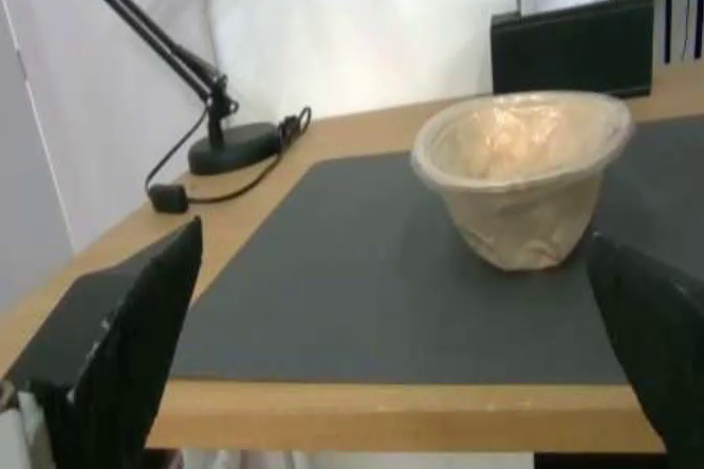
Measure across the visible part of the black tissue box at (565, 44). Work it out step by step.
True size ~ 19.6 cm
Edge pixels: (491, 44), (651, 44)
Apparent size = 651 - 491 = 160 px
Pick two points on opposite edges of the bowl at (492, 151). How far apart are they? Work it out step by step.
True size ~ 13.5 cm
Edge pixels: (427, 120), (595, 201)
Apparent size = sqrt((595 - 427)**2 + (201 - 120)**2) = 187 px
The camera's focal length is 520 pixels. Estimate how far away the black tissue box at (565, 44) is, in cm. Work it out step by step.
Depth = focal length * true size / apparent size = 520 * 19.6 / 160 = 63.7 cm
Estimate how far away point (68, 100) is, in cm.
101.6
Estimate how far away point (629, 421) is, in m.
0.256
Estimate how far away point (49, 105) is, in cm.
102.8
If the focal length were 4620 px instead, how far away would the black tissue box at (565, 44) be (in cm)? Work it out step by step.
Depth = focal length * true size / apparent size = 4620 * 19.6 / 160 = 566.0 cm
